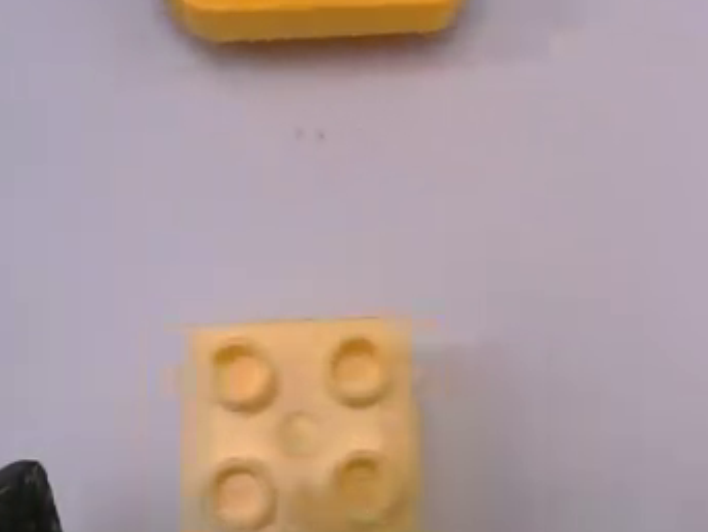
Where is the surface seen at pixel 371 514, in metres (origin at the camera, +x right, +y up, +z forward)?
(0.003, -0.032, 0.108)

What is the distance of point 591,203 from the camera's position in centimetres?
14.9

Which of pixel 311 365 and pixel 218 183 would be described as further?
pixel 218 183

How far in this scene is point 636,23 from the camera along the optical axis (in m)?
0.163

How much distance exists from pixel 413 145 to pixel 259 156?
0.028 meters

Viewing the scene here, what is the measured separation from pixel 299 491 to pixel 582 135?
0.286 ft

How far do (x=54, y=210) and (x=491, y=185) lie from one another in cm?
7.7

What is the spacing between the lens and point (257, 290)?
142 millimetres

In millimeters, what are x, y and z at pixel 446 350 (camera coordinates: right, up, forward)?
(16, -14, 139)

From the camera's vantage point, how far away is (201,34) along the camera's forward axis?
0.145m

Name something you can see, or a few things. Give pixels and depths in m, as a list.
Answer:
- loose brick (299, 489): 0.109 m

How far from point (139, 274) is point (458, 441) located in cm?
6.1

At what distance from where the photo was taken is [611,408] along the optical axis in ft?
0.448

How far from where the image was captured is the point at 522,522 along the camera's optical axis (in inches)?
5.14

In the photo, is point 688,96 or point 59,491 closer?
point 59,491

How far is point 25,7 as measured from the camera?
0.160 metres

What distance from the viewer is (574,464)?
0.133 m
